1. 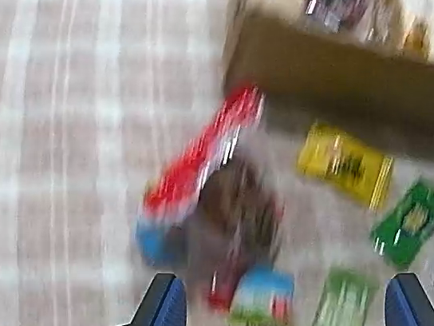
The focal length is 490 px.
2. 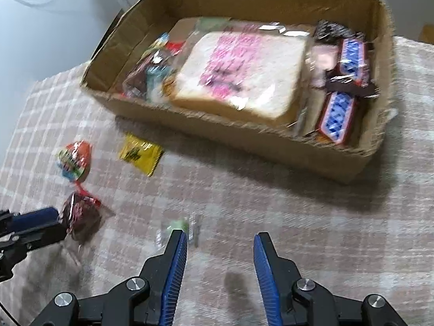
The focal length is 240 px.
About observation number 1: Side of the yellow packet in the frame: right.
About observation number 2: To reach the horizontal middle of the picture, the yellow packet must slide right.
